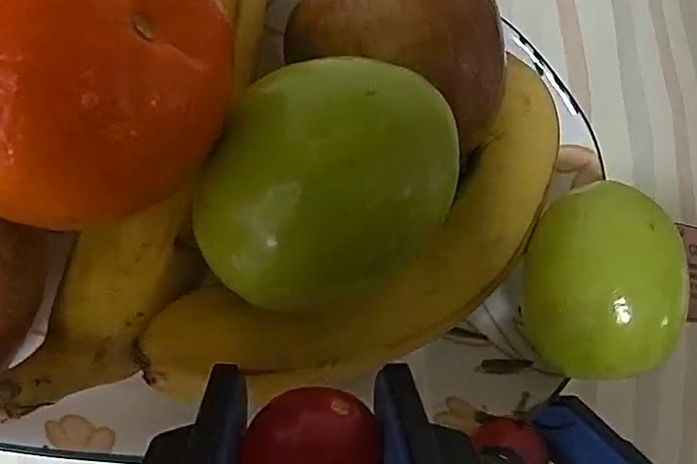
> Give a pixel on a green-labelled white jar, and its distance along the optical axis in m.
I can't see the green-labelled white jar here.
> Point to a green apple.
(329, 178)
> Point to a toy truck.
I don't see any toy truck in this image.
